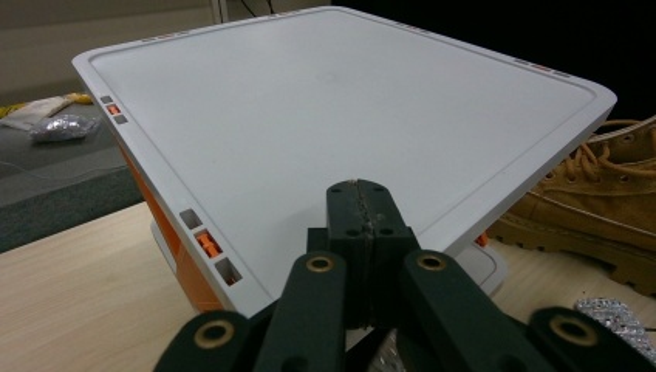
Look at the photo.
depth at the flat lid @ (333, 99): 18.3 centimeters
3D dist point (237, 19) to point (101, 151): 82.4 centimeters
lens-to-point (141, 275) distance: 29.4 centimeters
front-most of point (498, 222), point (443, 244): point (443, 244)
